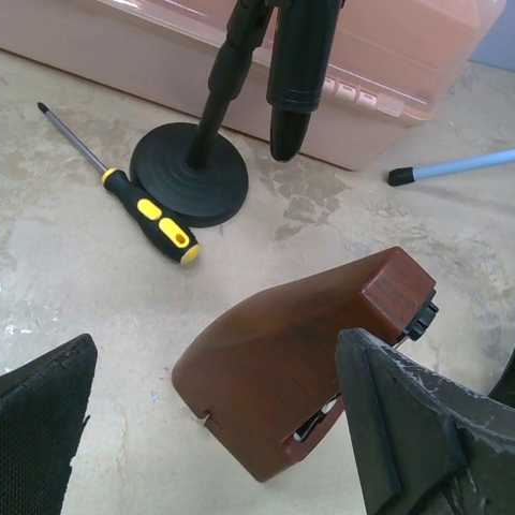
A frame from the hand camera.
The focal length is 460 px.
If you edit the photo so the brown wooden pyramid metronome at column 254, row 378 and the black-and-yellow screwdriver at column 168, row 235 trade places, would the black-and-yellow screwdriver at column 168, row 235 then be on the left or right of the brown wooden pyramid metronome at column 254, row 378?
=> Right
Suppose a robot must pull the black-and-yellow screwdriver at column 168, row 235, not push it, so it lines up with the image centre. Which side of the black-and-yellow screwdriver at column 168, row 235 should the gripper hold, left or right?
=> Right
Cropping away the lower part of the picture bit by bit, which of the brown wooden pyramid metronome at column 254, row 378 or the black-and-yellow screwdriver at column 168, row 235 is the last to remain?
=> The black-and-yellow screwdriver
